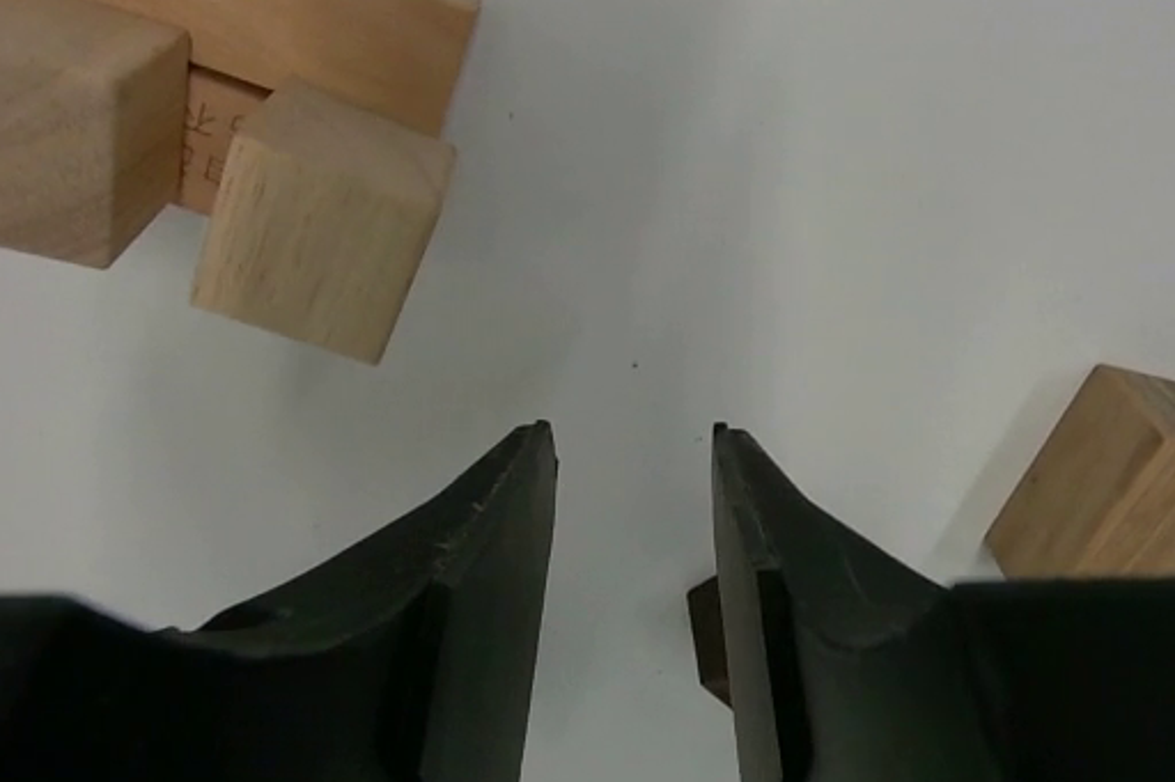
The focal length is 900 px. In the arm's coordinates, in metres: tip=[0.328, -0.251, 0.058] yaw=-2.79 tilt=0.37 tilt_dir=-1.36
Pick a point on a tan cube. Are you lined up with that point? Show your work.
Tan cube: at (56, 95)
Where the gripper would land: (624, 312)
Gap right in the image ≈ -0.074 m
Gap up in the image ≈ 0.060 m
Image right, in the arm's axes = (cos(yaw), sin(yaw)) = (cos(-2.79), sin(-2.79)) = (-0.939, -0.344)
Image up, in the arm's axes = (-sin(yaw), cos(yaw)) = (0.344, -0.939)
Move = gap right × image right + gap up × image up = -0.074 × (-0.939, -0.344) + 0.060 × (0.344, -0.939) = (0.090, -0.031) m
New position = tip + move = (0.328, -0.251) + (0.090, -0.031) = (0.418, -0.282) m
Length of the move = √(0.090² + (-0.031)²) = 0.095 m
Lined up (within 0.02 m)? 0.095 ≥ 0.02, so no
